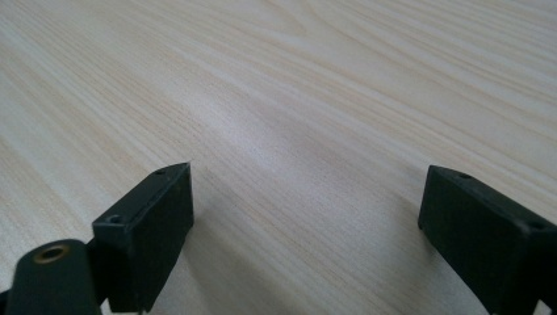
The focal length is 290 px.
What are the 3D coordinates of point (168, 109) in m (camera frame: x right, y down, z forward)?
(-0.049, -0.022, 0.129)

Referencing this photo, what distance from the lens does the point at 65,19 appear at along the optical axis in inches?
6.29

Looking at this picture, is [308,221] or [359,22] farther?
[359,22]

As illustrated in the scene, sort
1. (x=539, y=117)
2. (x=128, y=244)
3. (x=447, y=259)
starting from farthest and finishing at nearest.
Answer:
(x=539, y=117) → (x=447, y=259) → (x=128, y=244)

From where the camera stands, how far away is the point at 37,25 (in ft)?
0.52

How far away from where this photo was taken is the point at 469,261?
0.220ft

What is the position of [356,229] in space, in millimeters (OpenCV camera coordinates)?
(28, 26, 103)

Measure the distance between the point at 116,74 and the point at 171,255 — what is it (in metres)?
0.11

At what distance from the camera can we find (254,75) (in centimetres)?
13.8

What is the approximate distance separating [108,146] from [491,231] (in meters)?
0.13

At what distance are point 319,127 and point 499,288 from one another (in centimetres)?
8.1

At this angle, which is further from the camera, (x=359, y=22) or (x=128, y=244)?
(x=359, y=22)

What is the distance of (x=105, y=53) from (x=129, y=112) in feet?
0.14

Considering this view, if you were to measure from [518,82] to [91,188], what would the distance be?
195mm

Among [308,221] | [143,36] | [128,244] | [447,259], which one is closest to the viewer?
[128,244]

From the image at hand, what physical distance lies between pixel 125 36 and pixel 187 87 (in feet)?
0.18

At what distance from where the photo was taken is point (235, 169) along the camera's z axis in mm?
114

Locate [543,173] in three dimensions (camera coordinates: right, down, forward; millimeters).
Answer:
(105, 7, 112)

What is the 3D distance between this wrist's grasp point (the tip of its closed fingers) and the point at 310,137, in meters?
0.02

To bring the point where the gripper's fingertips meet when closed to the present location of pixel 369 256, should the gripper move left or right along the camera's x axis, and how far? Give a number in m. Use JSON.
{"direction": "right", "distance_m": 0.023}

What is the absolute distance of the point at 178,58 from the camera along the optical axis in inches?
5.68

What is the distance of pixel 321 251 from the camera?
3.89 inches

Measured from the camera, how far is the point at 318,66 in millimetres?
141

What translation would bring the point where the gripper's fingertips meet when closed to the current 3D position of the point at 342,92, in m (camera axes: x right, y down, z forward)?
(0.021, -0.037, 0.021)

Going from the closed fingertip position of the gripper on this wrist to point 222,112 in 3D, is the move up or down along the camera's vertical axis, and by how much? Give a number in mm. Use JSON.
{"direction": "up", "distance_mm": 27}

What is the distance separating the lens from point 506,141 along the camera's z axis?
12.0 cm

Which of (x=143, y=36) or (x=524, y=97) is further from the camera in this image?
(x=143, y=36)
